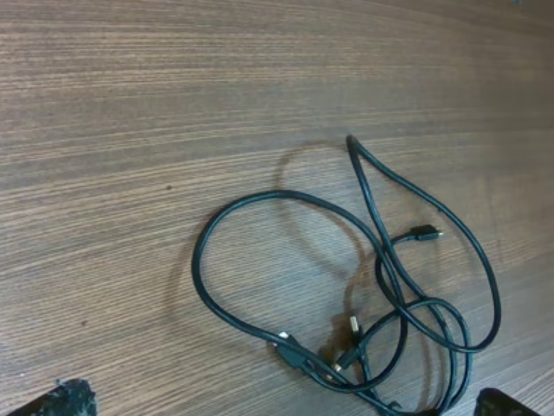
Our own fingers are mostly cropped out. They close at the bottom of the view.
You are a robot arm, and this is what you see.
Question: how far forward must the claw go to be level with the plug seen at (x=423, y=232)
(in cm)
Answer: 29.9 cm

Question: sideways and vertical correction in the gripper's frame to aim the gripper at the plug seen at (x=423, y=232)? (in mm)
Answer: right: 119 mm, down: 95 mm

